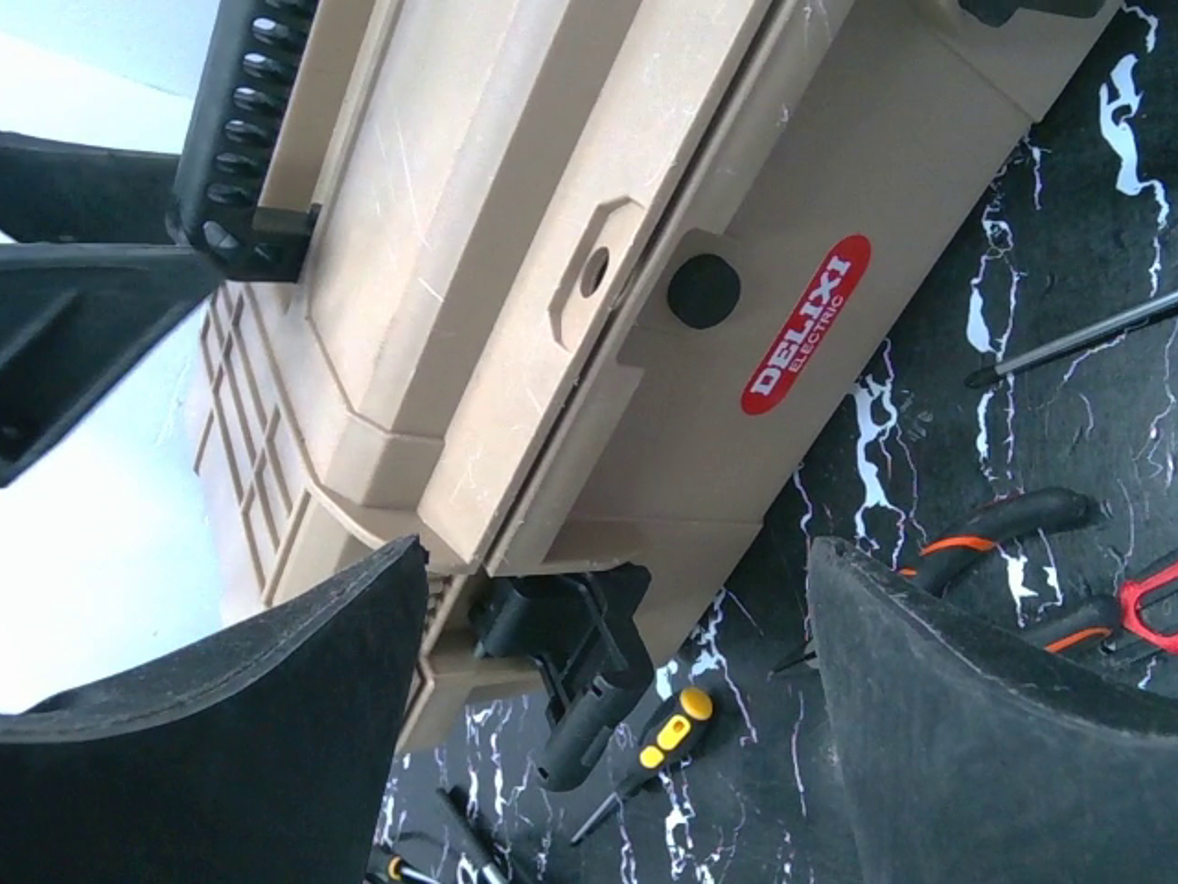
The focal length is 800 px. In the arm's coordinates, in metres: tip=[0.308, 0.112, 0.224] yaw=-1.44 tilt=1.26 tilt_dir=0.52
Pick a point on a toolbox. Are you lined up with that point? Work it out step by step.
Toolbox: at (643, 192)
Where the gripper would land if lowered vertically: (1069, 579)
Gap right in the image ≈ -0.022 m
Gap up in the image ≈ 0.094 m
Image right, in the arm's axes = (cos(yaw), sin(yaw)) = (cos(-1.44), sin(-1.44)) = (0.130, -0.991)
Image up, in the arm's axes = (-sin(yaw), cos(yaw)) = (0.991, 0.130)
Move = gap right × image right + gap up × image up = -0.022 × (0.130, -0.991) + 0.094 × (0.991, 0.130) = (0.090, 0.034) m
New position = tip + move = (0.308, 0.112) + (0.090, 0.034) = (0.398, 0.146) m
Distance to move = √(0.090² + 0.034²) = 0.096 m
Lined up (within 0.02 m)? 0.096 ≥ 0.02, so no
